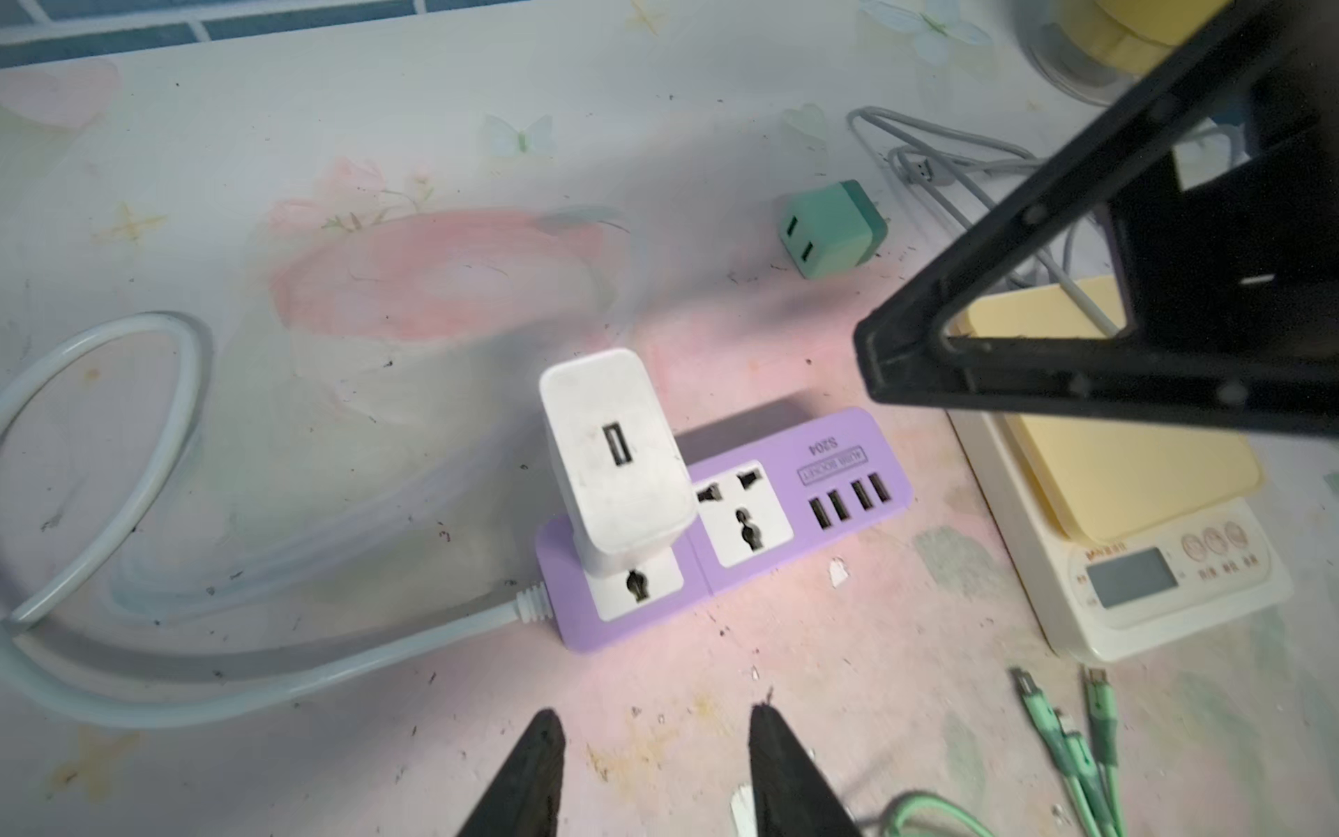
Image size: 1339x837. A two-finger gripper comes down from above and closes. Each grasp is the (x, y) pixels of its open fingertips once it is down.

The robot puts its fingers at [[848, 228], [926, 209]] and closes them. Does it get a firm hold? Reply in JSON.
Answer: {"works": false, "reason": "finger_hits_object"}

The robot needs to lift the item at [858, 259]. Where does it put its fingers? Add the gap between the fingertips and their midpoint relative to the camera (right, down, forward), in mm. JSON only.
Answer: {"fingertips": [[758, 239], [888, 244]], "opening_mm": 85, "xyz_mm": [101, -114, 277]}

